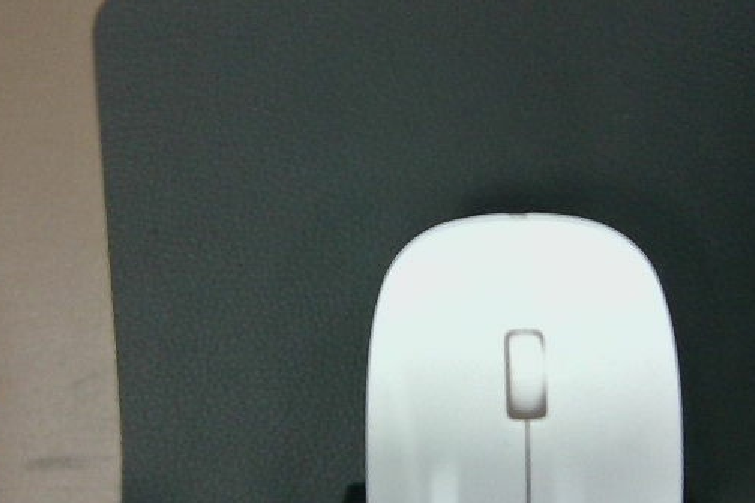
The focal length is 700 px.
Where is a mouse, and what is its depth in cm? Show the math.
Location: (526, 467)
Edges: (366, 418), (680, 418)
Apparent span = 680 - 366 = 314 px
Real span ≈ 6.1 cm
Distance = focal length * real span / apparent span = 700 * 6.1 / 314 = 13.6 cm
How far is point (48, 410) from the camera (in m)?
0.157
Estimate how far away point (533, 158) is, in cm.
15.0
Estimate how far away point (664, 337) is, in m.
0.136
